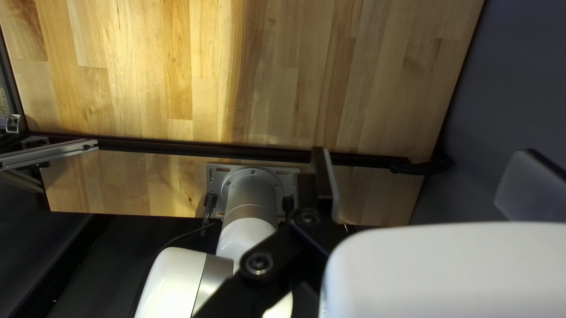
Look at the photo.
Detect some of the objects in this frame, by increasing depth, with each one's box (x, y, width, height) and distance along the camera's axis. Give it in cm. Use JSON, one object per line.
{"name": "silver aluminum extrusion bar", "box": [0, 139, 98, 32], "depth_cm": 47.5}
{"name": "black metal rail", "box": [24, 132, 386, 37], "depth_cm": 56.7}
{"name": "black metal rail", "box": [8, 214, 105, 104], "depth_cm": 73.1}

